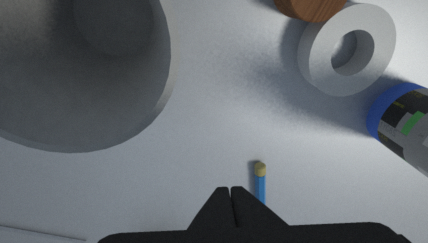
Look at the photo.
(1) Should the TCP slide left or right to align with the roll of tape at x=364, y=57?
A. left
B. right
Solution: B
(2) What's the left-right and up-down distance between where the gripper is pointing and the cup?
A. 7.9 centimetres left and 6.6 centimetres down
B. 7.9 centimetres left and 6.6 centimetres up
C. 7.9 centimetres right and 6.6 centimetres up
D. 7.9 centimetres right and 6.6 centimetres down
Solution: B
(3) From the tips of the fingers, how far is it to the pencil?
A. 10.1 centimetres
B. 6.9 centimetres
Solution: A
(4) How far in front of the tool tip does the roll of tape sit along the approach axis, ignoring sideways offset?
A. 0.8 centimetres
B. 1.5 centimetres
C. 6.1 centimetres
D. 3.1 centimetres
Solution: C
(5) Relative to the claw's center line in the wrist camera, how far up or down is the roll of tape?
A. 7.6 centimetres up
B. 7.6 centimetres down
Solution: A
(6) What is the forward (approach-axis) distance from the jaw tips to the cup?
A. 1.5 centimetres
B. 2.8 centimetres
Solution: A
